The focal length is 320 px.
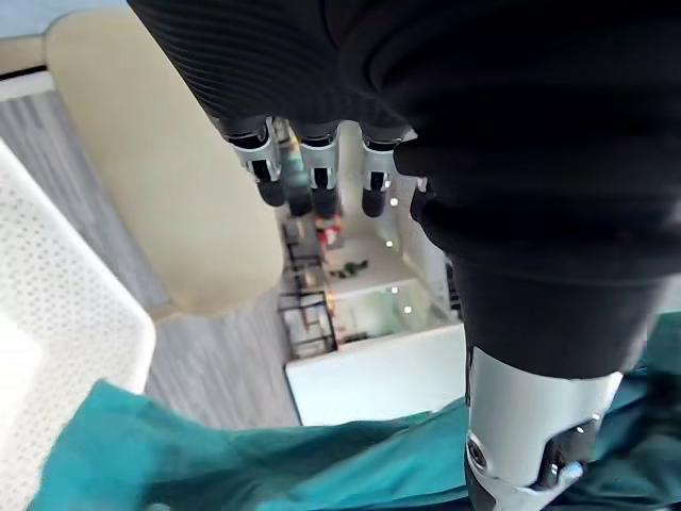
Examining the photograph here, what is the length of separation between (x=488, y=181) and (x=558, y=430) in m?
0.051

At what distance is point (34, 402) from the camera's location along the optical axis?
1.146ft

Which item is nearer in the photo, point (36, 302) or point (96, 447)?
point (96, 447)

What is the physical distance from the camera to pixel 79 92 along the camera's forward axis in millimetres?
347

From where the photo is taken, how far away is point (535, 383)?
61 millimetres

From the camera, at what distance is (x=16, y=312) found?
36.5 cm

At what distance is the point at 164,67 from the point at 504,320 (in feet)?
1.536

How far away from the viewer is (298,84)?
81 mm

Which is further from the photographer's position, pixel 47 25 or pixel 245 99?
pixel 47 25

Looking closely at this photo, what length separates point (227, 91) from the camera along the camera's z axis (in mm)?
87

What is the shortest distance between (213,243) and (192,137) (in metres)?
0.146

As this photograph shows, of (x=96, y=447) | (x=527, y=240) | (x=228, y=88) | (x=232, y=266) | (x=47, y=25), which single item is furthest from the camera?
(x=232, y=266)

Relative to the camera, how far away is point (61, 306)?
378 mm

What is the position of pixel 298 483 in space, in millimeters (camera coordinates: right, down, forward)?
(-29, 122, 182)

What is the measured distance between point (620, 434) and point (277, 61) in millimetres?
245

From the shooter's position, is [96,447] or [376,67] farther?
[96,447]

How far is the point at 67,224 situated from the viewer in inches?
13.35

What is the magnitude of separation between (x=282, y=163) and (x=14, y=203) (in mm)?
321

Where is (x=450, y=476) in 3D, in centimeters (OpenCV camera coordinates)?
(5.7, 11.7, 18.1)

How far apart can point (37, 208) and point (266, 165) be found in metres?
0.312

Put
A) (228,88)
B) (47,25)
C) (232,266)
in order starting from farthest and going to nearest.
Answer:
(232,266) > (47,25) > (228,88)

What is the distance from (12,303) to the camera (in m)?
0.358

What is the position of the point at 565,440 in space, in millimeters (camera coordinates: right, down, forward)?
(44, 35, 66)
